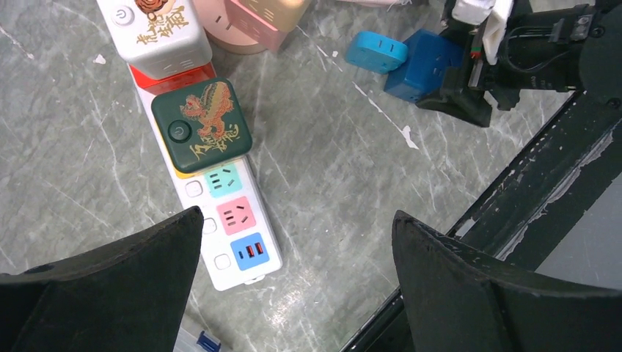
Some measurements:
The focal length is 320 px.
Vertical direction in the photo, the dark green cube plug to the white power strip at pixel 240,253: down.
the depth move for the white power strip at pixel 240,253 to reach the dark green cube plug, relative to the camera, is closer
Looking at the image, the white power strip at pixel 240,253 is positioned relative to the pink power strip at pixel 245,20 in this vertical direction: down.
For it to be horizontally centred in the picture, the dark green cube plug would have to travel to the right.
